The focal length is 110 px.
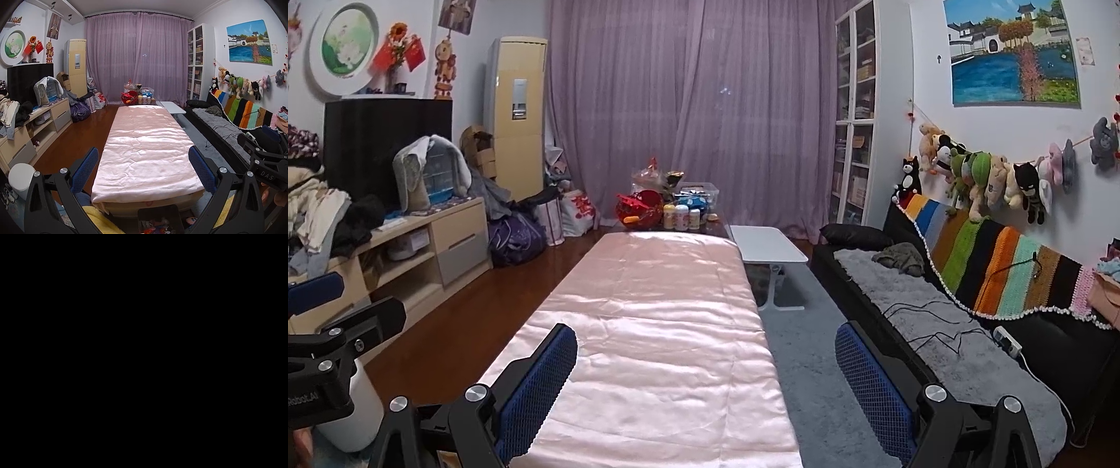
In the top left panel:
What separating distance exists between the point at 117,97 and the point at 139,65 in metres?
0.95

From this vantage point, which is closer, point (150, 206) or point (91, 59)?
point (150, 206)

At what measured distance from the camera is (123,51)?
2.24m

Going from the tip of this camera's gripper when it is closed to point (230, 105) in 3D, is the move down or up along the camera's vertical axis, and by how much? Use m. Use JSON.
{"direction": "up", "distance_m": 0.196}

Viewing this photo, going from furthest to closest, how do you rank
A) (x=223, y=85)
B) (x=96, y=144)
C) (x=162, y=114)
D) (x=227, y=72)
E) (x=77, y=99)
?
(x=77, y=99), (x=223, y=85), (x=227, y=72), (x=96, y=144), (x=162, y=114)

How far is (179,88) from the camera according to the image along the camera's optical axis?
266.7 centimetres

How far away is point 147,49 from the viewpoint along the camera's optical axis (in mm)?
2270

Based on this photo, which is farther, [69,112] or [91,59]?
[91,59]

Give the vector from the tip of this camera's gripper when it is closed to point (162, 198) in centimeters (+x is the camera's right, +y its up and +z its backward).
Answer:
(6.8, -27.7, -20.0)

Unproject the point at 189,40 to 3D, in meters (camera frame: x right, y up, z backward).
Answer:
(1.133, 1.891, -2.124)

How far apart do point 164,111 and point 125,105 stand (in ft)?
1.61

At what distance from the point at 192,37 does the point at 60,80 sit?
3.10 m

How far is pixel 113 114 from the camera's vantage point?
7.069ft

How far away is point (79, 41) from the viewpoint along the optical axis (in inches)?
65.52

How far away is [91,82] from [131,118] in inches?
81.15

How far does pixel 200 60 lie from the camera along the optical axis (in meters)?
1.90

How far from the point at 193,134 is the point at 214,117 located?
459mm

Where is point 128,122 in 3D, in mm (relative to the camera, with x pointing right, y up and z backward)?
(-132, -52, -899)

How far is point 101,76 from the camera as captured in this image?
2.43 m

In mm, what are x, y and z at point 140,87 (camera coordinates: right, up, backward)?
(-59, 419, -1568)

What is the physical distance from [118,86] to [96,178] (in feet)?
8.01

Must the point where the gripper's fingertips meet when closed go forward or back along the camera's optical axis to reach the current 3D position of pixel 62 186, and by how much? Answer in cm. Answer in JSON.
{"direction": "back", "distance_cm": 7.9}

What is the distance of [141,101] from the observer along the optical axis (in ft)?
4.58

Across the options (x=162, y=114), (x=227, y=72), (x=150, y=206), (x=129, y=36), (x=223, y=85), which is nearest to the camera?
(x=150, y=206)

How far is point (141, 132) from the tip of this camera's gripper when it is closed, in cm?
61.7

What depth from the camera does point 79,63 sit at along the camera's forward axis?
1870mm

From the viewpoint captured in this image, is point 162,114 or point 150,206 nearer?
point 150,206
